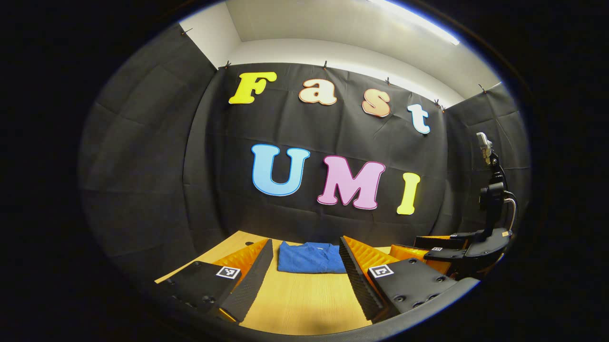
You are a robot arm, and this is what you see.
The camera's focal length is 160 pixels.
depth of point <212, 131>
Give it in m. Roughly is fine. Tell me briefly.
Relative to the camera, point <212, 131> sits at a depth of 0.84 meters.
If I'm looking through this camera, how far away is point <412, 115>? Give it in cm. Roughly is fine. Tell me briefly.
From the lens, point <412, 115> is about 83 centimeters away.
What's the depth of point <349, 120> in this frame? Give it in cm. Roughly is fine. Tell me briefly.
The distance between the lens and point <349, 120> is 84 centimeters.
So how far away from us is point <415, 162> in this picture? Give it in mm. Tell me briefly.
From where the picture was taken, point <415, 162> is about 807 millimeters away.
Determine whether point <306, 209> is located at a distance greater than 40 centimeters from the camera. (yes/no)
Yes
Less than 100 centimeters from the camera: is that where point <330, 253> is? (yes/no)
Yes
